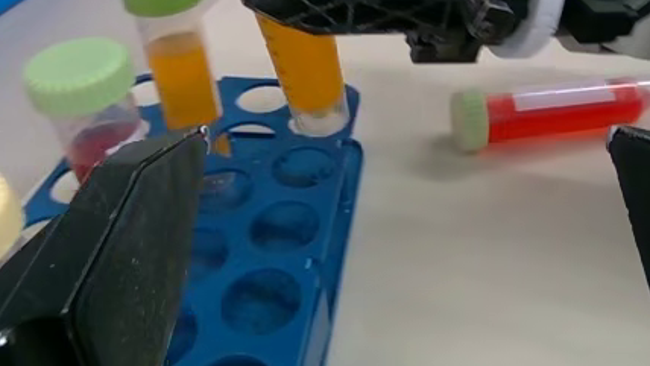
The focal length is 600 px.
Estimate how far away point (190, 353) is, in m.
0.19
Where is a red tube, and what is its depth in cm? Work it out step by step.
Pixel: (559, 113)
Edges: (451, 122), (648, 108)
Apparent size = √((648 − 451)² + (122 − 108)²) = 197 px
Physical size ≈ 10.9 cm
Distance = focal length × physical size / apparent size = 600 × 10.9 / 197 = 33.2 cm
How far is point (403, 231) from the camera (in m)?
0.28
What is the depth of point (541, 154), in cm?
32.2
